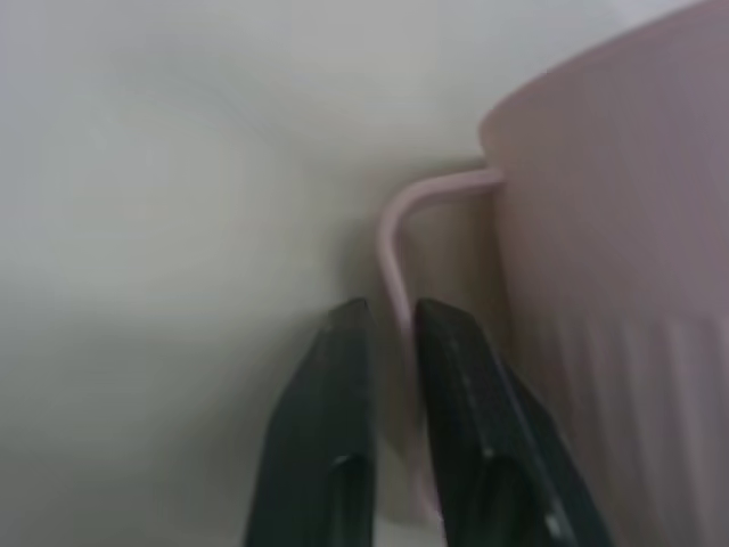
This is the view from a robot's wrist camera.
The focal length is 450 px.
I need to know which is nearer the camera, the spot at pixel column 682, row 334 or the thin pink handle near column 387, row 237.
The spot at pixel column 682, row 334 is nearer the lens.
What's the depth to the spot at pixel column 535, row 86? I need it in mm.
That's 80 mm.
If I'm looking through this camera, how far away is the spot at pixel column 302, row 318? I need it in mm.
Somewhere near 98 mm.
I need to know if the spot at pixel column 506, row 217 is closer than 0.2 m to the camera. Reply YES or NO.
YES
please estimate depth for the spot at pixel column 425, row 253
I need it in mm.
Close to 108 mm.
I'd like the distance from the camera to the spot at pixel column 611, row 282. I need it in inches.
The spot at pixel column 611, row 282 sits about 2.8 in away.
